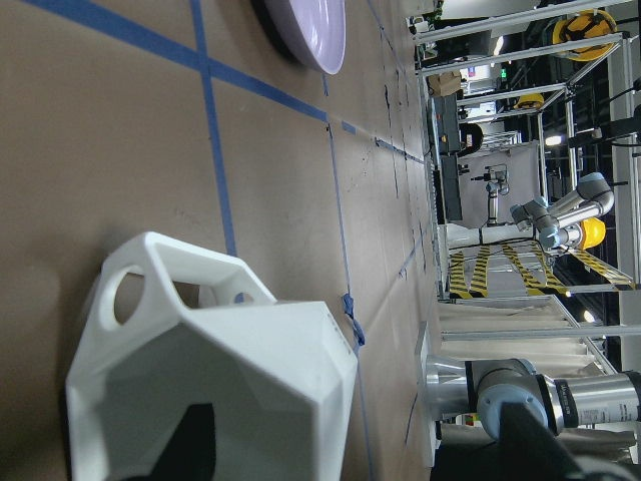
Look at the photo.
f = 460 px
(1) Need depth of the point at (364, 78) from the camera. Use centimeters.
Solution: I'd say 67.5 cm.
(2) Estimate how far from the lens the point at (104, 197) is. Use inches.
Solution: It's 6.2 in away.
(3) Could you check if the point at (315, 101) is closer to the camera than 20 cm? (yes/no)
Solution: no
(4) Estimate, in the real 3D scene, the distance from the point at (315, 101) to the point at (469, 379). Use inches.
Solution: Looks like 31.9 in.
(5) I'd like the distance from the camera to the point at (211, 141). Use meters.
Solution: About 0.232 m.
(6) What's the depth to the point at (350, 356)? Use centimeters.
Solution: It's 20.5 cm away.
